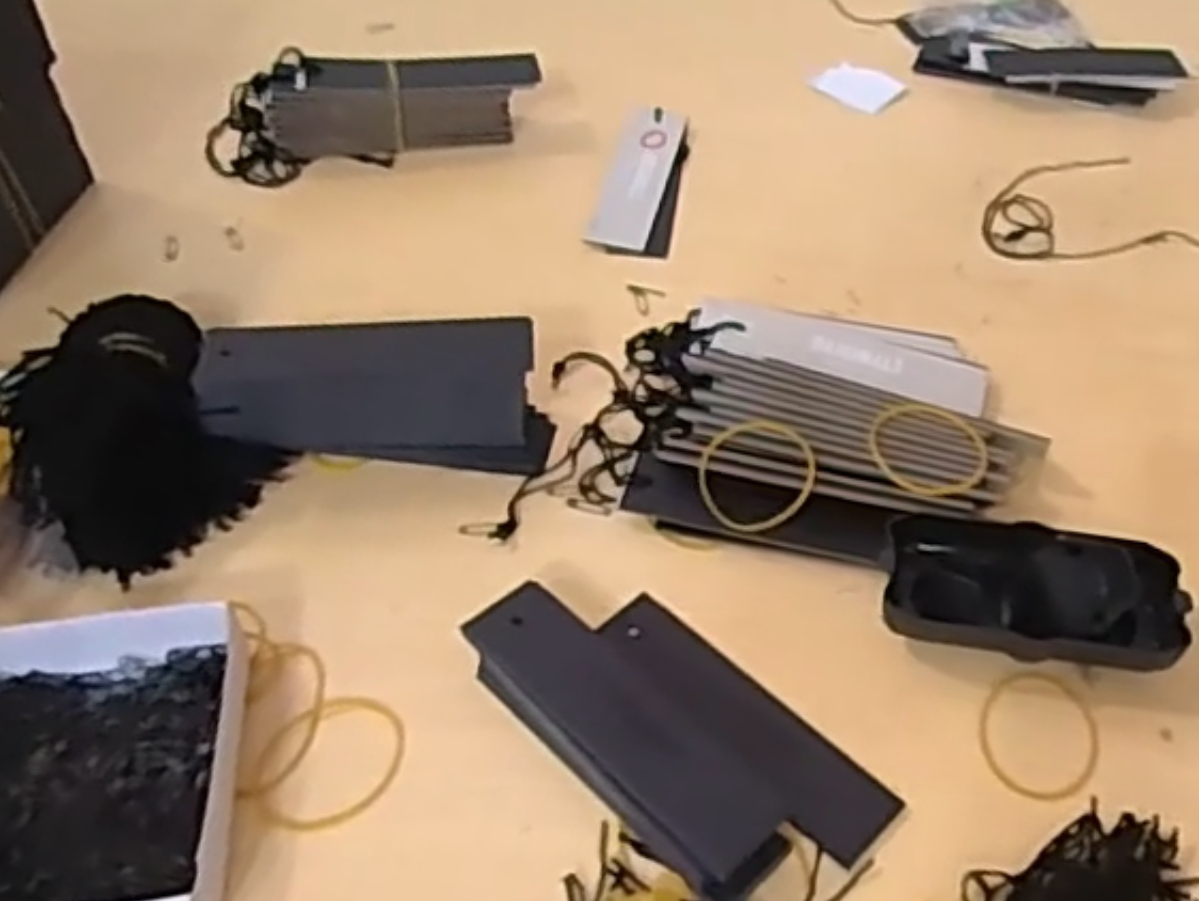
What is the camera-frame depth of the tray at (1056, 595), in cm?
45.2
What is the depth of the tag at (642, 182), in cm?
66.6
